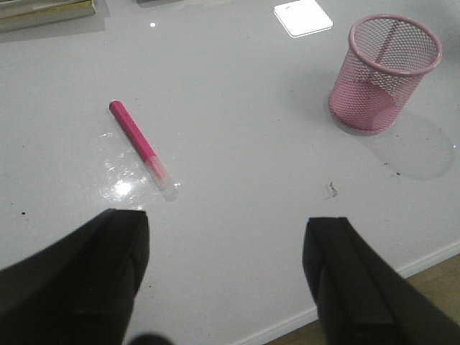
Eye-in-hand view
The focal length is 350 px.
the pink holder real width - 8.1 centimetres.
the pink holder depth (from camera) - 38.9 centimetres.
